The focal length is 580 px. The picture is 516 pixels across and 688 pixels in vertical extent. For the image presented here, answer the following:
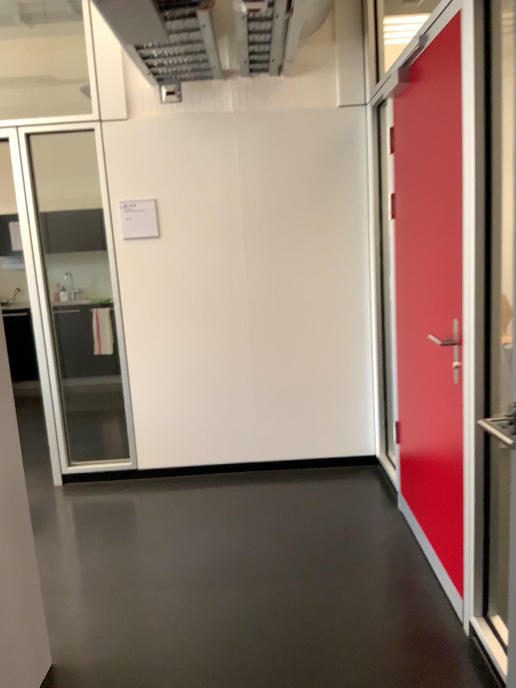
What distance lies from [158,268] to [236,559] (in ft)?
5.55

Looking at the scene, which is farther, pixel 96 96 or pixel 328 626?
pixel 96 96

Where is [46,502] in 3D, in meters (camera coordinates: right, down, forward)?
(-1.25, 0.94, 3.37)

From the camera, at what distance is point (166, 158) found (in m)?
3.29

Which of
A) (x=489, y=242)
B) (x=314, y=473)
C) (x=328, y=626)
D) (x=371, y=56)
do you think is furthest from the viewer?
(x=314, y=473)

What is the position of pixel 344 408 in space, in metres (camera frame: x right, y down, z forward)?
(0.52, 0.41, 3.56)

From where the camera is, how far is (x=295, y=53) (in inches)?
126

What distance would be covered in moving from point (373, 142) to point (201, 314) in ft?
4.56

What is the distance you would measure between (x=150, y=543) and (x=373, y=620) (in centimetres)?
117

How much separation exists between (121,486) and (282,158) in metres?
2.18

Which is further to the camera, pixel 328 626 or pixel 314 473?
pixel 314 473

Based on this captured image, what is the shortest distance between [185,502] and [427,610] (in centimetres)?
149

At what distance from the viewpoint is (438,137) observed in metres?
2.03

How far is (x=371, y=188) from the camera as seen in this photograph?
331 centimetres

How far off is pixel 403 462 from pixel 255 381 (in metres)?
1.08

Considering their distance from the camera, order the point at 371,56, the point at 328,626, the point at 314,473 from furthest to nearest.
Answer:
the point at 314,473
the point at 371,56
the point at 328,626

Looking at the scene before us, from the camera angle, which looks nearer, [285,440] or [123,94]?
[123,94]

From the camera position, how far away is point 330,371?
3.53 meters

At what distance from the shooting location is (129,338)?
11.3ft

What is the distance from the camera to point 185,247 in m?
3.38

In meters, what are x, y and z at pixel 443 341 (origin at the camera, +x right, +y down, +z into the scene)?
(0.68, 0.00, 2.12)

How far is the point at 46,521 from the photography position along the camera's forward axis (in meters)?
3.14

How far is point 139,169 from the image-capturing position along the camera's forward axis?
10.8ft
